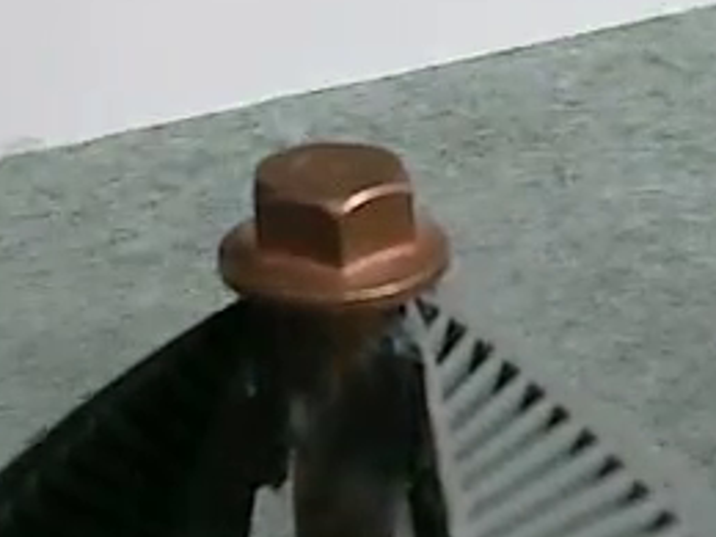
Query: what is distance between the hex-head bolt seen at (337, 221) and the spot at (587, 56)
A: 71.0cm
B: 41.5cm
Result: B: 41.5cm
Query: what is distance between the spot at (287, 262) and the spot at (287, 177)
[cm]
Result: 0.8cm
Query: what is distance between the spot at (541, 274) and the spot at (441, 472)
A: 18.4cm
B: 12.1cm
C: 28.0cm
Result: C: 28.0cm
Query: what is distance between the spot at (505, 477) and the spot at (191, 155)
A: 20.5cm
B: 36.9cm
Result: B: 36.9cm
